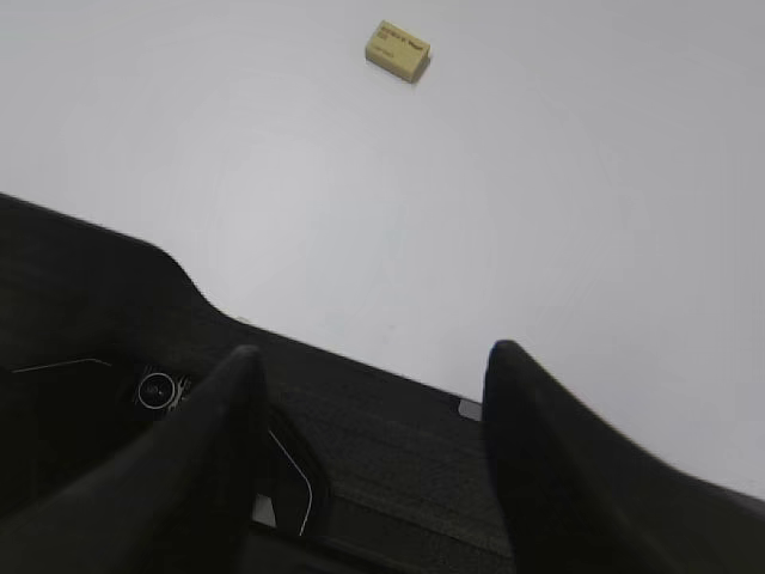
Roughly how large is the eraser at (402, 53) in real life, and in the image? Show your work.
Physical size ≈ 3.3 cm
Opposite edges: (372, 37), (423, 65)
Apparent size = √((423 − 372)² + (65 − 37)²) = 58 px
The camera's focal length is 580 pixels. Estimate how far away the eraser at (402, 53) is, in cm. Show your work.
Depth = focal length × physical size ÷ apparent size = 580 × 3.3 ÷ 58 = 33.0 cm
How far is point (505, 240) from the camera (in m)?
0.323
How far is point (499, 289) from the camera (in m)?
0.317
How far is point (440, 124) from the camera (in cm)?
33.7
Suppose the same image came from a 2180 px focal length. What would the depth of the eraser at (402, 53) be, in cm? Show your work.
Depth = focal length × physical size ÷ apparent size = 2180 × 3.3 ÷ 58 = 124.0 cm
